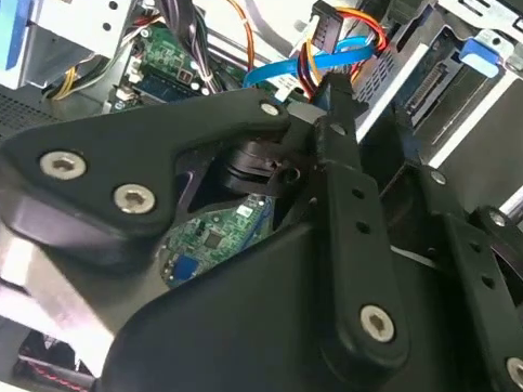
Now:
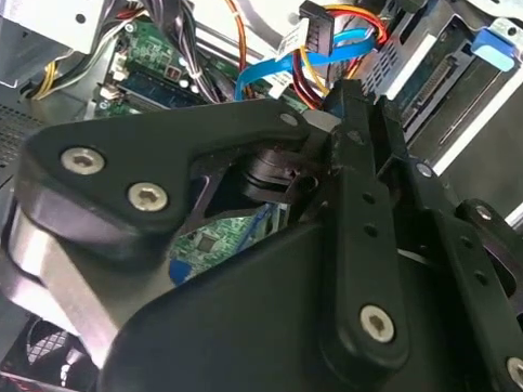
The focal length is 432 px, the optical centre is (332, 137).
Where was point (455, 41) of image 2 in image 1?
[445, 49]
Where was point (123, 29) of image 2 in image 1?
[139, 35]
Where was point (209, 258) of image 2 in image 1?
[216, 254]
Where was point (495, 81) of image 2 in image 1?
[482, 87]
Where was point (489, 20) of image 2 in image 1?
[476, 30]
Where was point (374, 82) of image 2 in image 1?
[372, 87]
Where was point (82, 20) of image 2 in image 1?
[108, 28]
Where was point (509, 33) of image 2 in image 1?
[493, 42]
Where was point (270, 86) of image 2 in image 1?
[276, 89]
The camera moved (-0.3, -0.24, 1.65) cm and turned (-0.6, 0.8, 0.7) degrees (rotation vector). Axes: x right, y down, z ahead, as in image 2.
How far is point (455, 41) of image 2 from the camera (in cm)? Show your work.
Same point in image 1: (445, 49)
Lens distortion: small
With the camera's turn undone = (445, 49) rotated by (0.6, -0.8, -0.7) degrees = (438, 43)
Shift in x = 438 - 455 = -17 px
Pixels from centre = 438 - 332 = 106 px
Depth = (focal length * move right - pixels from centre * move ahead) / shift = (432 * (-0.3) - 106 * 1.65) / (-17) = (-129.6 - 174.9) / (-17) = -304.5 / (-17) = 17.9 cm
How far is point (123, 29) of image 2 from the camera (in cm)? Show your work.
Same point in image 1: (139, 35)
Lens distortion: small
With the camera's turn undone = (139, 35) rotated by (0.6, -0.8, -0.7) degrees = (130, 32)
Shift in x = 130 - 123 = 7 px, too small to triangulate
Depth ~ 30.7 cm
